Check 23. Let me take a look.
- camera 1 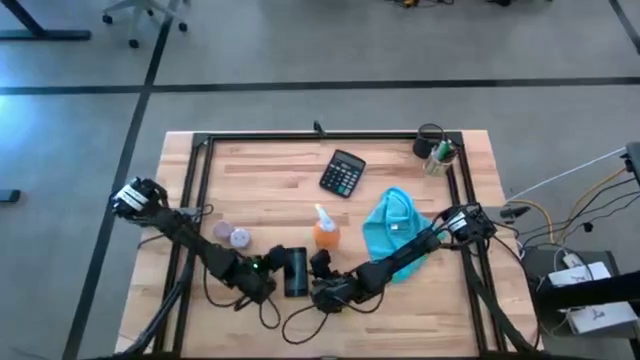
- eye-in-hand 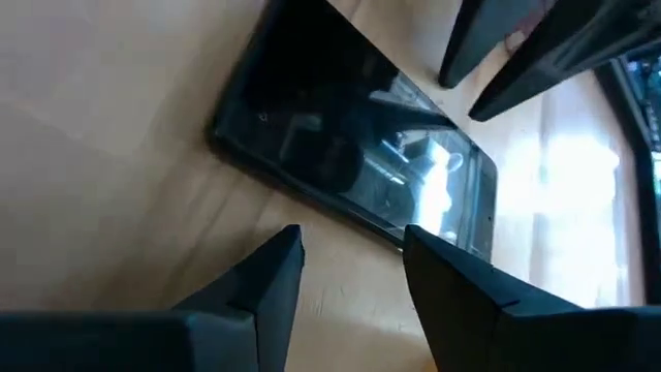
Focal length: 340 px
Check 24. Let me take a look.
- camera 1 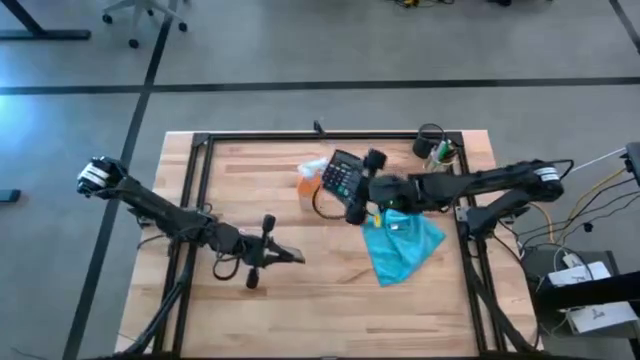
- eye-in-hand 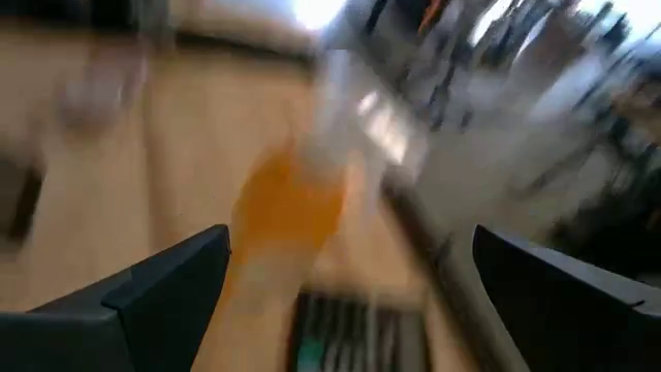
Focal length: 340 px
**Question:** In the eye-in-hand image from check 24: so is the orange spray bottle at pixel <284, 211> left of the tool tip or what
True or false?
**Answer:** true

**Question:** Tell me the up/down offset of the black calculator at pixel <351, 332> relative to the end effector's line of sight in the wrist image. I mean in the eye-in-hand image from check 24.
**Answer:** down: 21.3 centimeters

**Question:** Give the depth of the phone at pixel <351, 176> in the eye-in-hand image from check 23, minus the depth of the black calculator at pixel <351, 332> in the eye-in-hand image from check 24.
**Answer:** -23.7 centimeters

